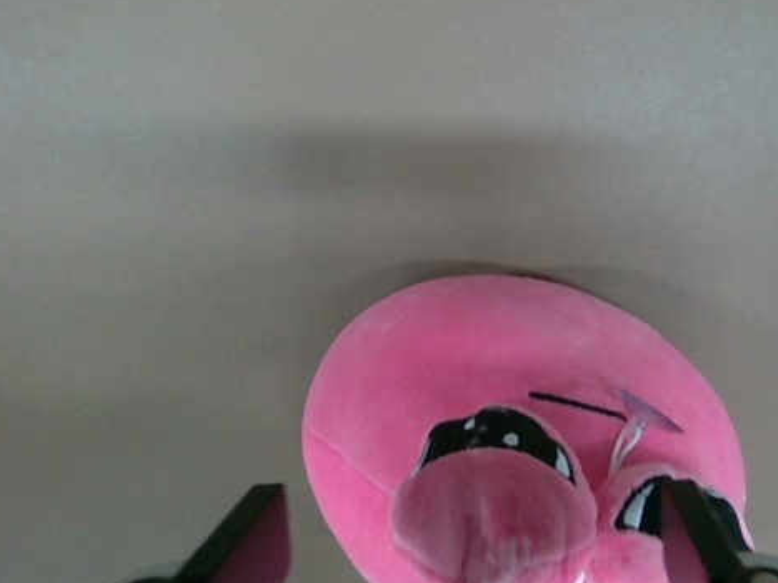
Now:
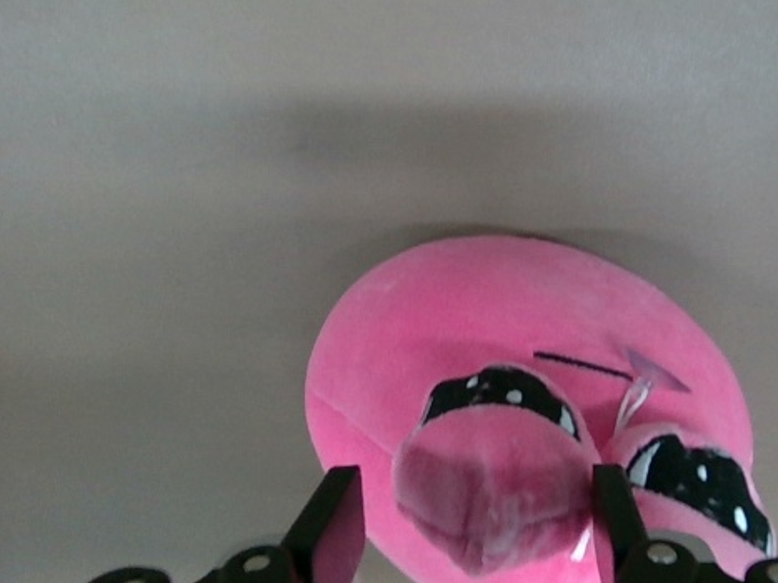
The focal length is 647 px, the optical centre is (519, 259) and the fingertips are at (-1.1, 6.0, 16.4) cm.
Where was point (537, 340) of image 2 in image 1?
[532, 380]
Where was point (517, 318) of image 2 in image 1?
[513, 358]
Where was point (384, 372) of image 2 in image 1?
[382, 412]
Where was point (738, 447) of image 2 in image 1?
[731, 487]
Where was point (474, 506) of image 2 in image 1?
[472, 549]
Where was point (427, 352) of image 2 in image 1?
[425, 392]
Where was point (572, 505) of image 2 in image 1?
[568, 549]
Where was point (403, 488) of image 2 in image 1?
[402, 530]
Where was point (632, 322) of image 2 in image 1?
[625, 361]
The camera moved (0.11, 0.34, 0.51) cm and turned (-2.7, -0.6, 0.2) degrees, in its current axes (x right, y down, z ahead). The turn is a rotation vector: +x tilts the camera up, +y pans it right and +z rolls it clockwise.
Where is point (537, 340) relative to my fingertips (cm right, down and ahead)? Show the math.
Match in image 1: (532, 380)
Lens distortion: small
Corrected for the turn = (532, 380) rotated by (2.7, 0.6, -0.2) degrees = (539, 349)
Parallax in y = 349 − 340 = 9 px, too small to triangulate
Depth ≈ 21.8 cm
Right of the camera = (x − centre x) × depth / focal length = (537 − 519) × 21.8 / 647 = 0.6 cm
Down from the camera = (y − centre y) × depth / focal length = (340 − 259) × 21.8 / 647 = 2.7 cm
Offset = (right, down, depth) − fingertips = (0.6, 2.7, 21.8) − (-1.1, 6.0, 16.4) = (1.7, -3.3, 5.4) cm
Would closing now pinch that exact spot? no
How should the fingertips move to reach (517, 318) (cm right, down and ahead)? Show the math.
Match in image 1: (513, 358)
Lens distortion: small
Corrected for the turn = (513, 358) rotated by (2.7, 0.6, -0.2) degrees = (520, 327)
Parallax in y = 327 − 318 = 9 px, too small to triangulate
Depth ≈ 22.4 cm
Right of the camera = (x − centre x) × depth / focal length = (517 − 519) × 22.4 / 647 = -0.1 cm
Down from the camera = (y − centre y) × depth / focal length = (318 − 259) × 22.4 / 647 = 2.0 cm
Offset = (right, down, depth) − fingertips = (-0.1, 2.0, 22.4) − (-1.1, 6.0, 16.4) = (1.0, -4.0, 6.0) cm
Would closing now pinch that exact spot? no
